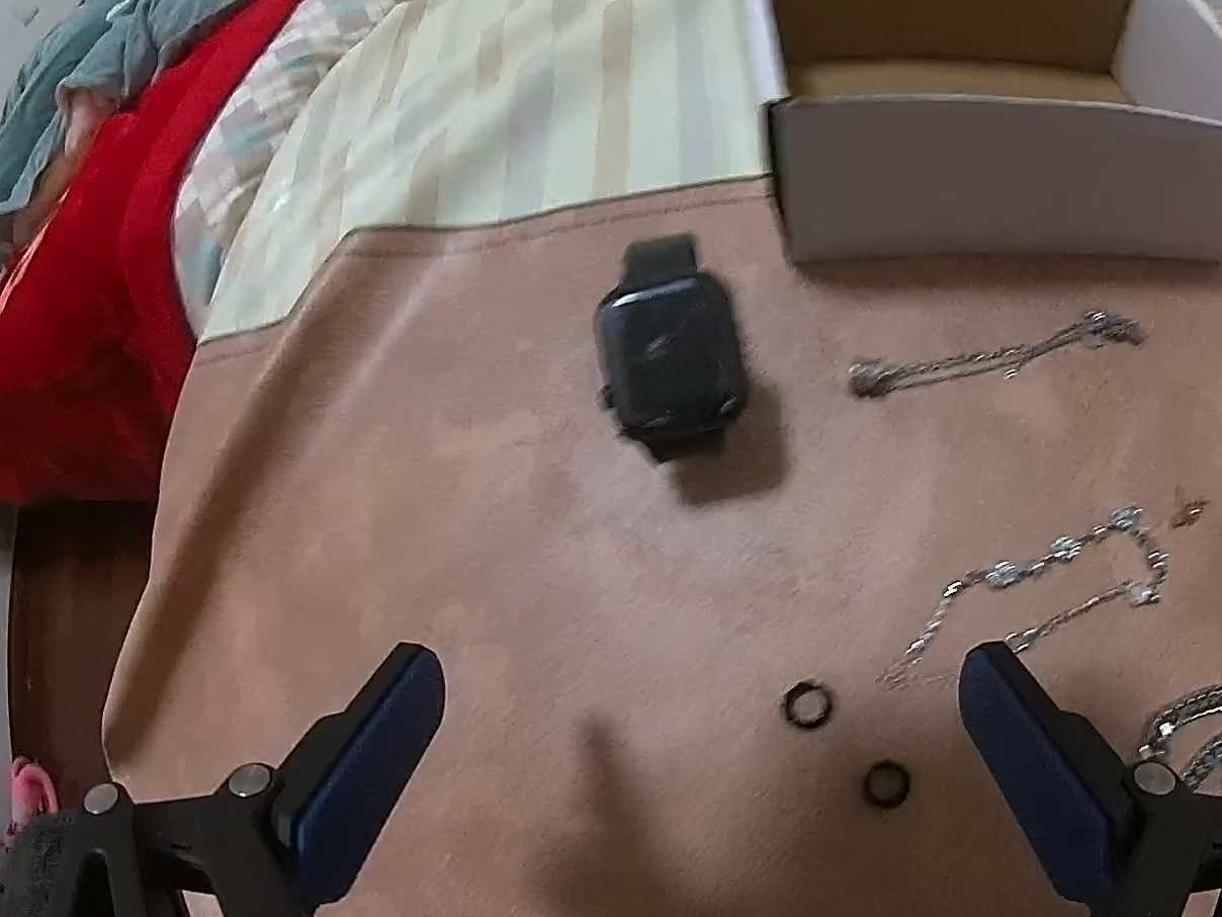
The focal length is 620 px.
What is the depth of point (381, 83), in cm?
28.5
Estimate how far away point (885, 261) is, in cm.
19.2
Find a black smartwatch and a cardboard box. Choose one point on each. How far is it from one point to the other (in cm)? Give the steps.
Black smartwatch: at (665, 332), depth ≈ 14.3 cm
Cardboard box: at (957, 127), depth ≈ 13.1 cm
Gap across the image ≈ 9.2 cm
Depth gap = 14.3 - 13.1 = 1.2 cm
Total distance = sqrt(gap across the image^2 + depth gap^2) = sqrt(9.2^2 + 1.2^2) = 9.3 cm
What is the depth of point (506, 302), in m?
0.212
